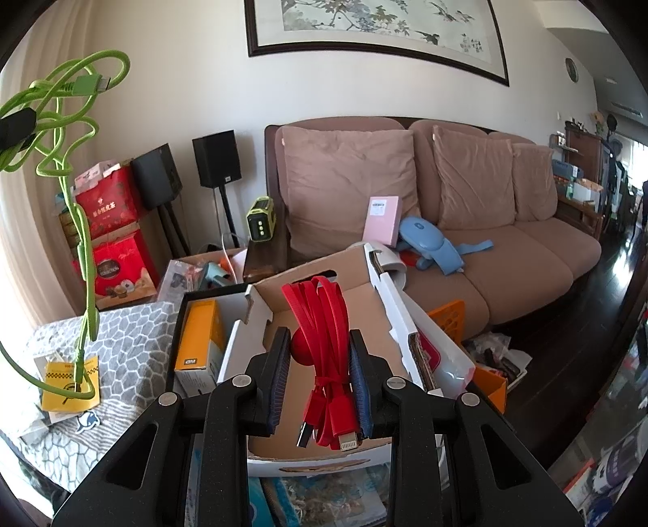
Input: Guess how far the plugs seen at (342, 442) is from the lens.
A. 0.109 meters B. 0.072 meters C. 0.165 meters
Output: B
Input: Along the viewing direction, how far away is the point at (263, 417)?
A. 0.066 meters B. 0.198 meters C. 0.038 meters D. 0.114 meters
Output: A
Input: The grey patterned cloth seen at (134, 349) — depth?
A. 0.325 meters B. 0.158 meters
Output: A
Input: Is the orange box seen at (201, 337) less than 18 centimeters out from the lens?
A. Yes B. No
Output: B
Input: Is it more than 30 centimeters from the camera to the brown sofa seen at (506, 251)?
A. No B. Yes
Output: B
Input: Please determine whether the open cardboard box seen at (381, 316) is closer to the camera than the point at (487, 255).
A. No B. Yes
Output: B
